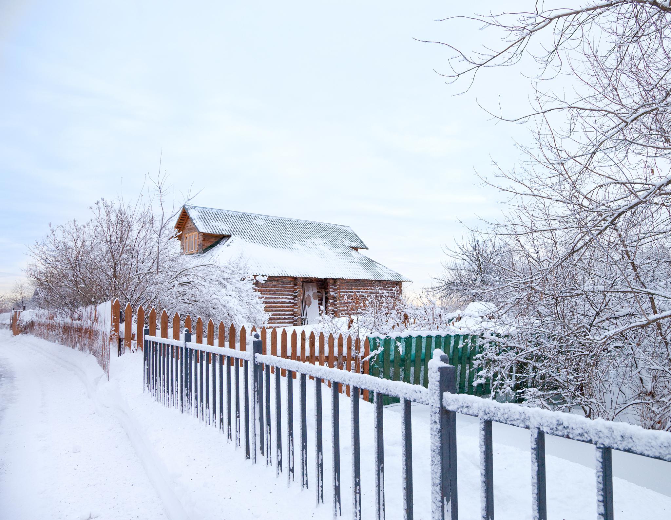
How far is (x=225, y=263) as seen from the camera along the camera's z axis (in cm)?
1405

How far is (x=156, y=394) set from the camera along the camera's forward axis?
241 inches

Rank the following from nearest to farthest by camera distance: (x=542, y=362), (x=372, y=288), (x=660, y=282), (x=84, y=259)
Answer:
1. (x=660, y=282)
2. (x=542, y=362)
3. (x=84, y=259)
4. (x=372, y=288)

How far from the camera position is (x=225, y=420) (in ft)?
13.6

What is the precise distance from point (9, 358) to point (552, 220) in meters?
16.7

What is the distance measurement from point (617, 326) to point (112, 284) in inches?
441

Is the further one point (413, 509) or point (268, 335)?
point (268, 335)

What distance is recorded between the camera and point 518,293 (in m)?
4.61

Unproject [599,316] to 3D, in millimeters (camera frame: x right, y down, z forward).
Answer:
(3024, 647, 4949)

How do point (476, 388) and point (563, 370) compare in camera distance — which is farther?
point (476, 388)

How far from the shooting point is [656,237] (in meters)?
3.97

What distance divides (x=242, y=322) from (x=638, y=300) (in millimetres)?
10359

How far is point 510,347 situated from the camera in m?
7.09

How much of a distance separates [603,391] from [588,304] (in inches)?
53.6

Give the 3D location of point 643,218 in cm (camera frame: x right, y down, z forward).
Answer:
(261, -35, 367)

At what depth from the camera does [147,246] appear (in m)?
12.8

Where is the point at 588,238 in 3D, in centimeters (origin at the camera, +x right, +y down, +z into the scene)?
(221, -19, 377)

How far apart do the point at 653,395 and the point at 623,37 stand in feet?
12.9

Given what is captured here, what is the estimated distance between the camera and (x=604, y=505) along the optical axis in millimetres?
1192

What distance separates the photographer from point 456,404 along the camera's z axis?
167 cm

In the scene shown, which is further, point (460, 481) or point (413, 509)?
point (460, 481)

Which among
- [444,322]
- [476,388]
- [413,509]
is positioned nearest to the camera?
[413,509]

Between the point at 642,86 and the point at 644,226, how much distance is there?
146 centimetres
